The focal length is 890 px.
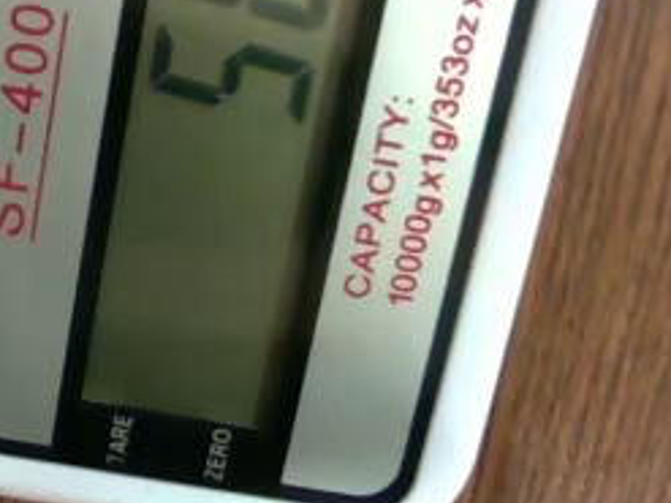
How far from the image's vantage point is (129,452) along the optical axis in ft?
0.294

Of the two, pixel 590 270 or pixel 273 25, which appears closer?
pixel 273 25

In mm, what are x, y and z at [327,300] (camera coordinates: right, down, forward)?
(-1, 5, 92)

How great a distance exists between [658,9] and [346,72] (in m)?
0.039

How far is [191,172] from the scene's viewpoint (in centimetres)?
8.8

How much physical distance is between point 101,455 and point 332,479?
2.5 cm

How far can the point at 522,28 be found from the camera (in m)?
0.091

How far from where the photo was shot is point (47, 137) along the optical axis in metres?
0.084

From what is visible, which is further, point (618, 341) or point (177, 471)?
point (618, 341)

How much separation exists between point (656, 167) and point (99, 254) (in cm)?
6.4

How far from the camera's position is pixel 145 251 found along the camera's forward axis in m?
0.088

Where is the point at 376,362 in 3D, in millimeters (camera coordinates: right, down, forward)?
(4, 12, 93)

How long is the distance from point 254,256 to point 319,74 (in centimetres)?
1.9

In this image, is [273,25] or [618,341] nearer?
[273,25]

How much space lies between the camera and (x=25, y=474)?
0.088 metres

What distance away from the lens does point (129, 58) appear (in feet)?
0.279

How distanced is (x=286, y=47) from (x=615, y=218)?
4.5cm

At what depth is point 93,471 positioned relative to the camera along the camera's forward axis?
89 mm

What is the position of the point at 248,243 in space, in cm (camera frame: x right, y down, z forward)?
(-0.9, -0.1, 8.9)

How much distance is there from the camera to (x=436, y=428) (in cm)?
9.5
